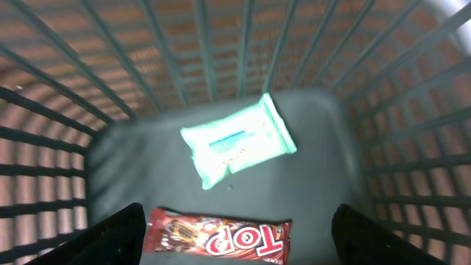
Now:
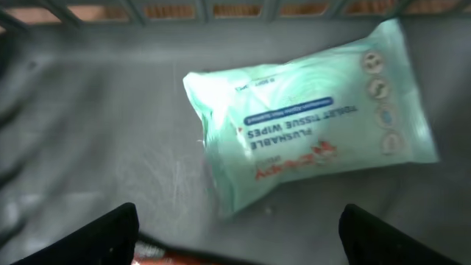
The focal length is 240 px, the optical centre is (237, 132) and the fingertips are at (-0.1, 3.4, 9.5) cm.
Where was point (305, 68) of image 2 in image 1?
[231, 118]
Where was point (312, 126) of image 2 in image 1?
[237, 143]
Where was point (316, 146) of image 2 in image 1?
[240, 151]
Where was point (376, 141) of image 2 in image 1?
[267, 145]
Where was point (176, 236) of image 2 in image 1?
[184, 206]
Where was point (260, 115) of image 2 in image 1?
[214, 141]
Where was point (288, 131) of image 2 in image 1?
[227, 146]
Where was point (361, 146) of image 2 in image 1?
[261, 148]
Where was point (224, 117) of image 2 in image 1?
[200, 144]
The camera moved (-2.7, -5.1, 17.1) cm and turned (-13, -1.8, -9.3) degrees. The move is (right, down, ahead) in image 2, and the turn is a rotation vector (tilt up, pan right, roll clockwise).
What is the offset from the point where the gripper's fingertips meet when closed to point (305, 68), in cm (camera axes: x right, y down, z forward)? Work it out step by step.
Match in image 1: (231, 118)
Lens distortion: small
Corrected for the turn = (231, 118) rotated by (13, 1.8, 9.3) degrees = (245, 62)
Disparity in x = 245 - 305 = -60 px
Pixels from centre = 245 - 237 = 8 px
Depth = (focal length * move right - pixels from centre * move ahead) / disparity = (240 * (-2.7) - 8 * 17.1) / (-60) = (-648 - 136.8) / (-60) = -784.8 / (-60) = 13.1 cm
Right of the camera = (x - centre x) * depth / focal length = (305 - 237) * 13.1 / 240 = 3.7 cm
Down from the camera = (y - centre y) * depth / focal length = (68 - 132) * 13.1 / 240 = -3.5 cm
Offset = (right, down, depth) - fingertips = (3.7, -3.5, 13.1) - (-0.1, 3.4, 9.5) = (3.8, -6.9, 3.6) cm
Between the fingers? no
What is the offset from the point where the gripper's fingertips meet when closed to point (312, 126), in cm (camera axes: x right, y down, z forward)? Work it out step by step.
Match in image 1: (237, 143)
Lens distortion: small
Corrected for the turn = (237, 143) rotated by (13, 1.8, 9.3) degrees = (247, 89)
Disparity in x = 247 - 312 = -65 px
Pixels from centre = 247 - 237 = 10 px
Depth = (focal length * move right - pixels from centre * move ahead) / disparity = (240 * (-2.7) - 10 * 17.1) / (-65) = (-648 - 171) / (-65) = -819 / (-65) = 12.6 cm
Right of the camera = (x - centre x) * depth / focal length = (312 - 237) * 12.6 / 240 = 3.9 cm
Down from the camera = (y - centre y) * depth / focal length = (126 - 132) * 12.6 / 240 = -0.3 cm
Offset = (right, down, depth) - fingertips = (3.9, -0.3, 12.6) - (-0.1, 3.4, 9.5) = (4.0, -3.7, 3.1) cm
Between the fingers? no
